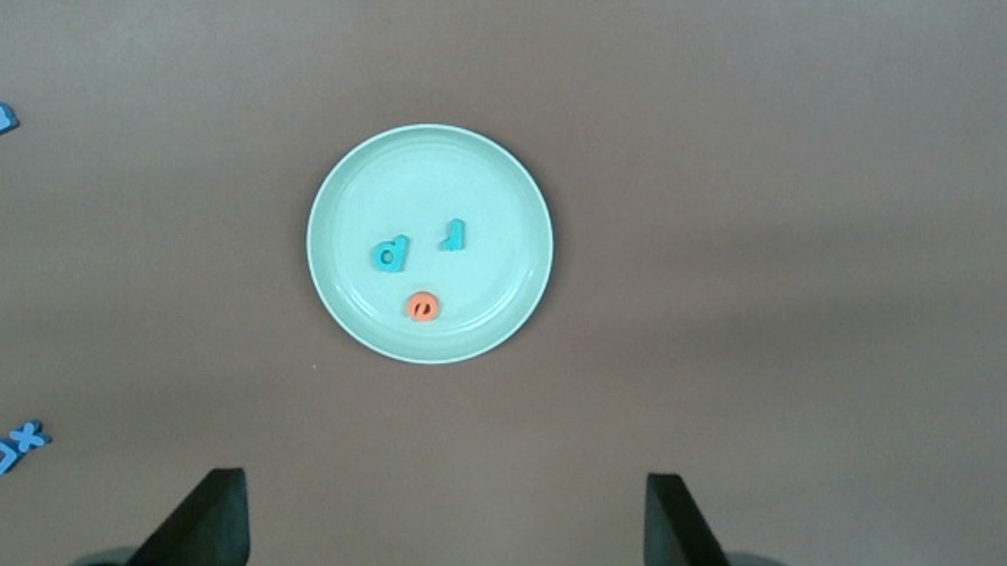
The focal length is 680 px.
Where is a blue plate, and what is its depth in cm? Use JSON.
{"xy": [429, 229], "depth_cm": 56.7}
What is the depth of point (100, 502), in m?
0.622
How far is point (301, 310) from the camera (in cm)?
58.5
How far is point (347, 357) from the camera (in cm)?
59.5
